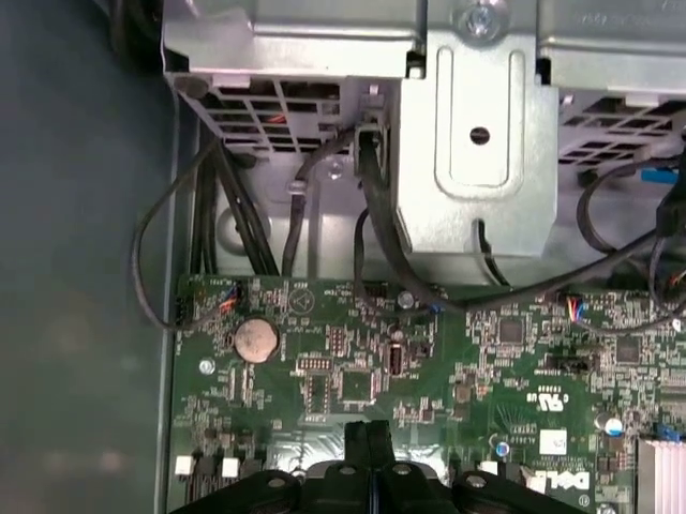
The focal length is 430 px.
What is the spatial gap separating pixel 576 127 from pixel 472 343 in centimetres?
10.6

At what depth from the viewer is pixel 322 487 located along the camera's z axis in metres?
0.102

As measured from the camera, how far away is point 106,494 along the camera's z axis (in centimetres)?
15.2

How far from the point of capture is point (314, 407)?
0.207 metres

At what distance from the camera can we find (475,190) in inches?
5.02

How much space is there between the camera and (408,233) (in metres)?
0.128

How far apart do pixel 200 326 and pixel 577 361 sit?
7.15 inches

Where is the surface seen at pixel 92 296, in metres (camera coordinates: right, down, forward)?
(-0.083, 0.011, 0.141)

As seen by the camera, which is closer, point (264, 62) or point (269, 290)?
point (264, 62)

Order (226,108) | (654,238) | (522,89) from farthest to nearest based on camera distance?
(654,238) → (226,108) → (522,89)

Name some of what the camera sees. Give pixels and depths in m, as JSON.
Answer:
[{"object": "metal drive cage", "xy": [478, 140], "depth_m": 0.129}]

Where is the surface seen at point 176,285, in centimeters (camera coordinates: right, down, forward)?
(-8.0, 1.1, 20.6)

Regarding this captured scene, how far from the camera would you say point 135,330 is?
17.1 cm

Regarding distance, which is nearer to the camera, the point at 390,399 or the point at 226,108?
the point at 226,108

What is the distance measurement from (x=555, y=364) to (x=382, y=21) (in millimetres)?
174

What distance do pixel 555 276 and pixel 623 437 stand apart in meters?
0.088

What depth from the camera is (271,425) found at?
0.676 ft

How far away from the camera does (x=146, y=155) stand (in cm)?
17.6
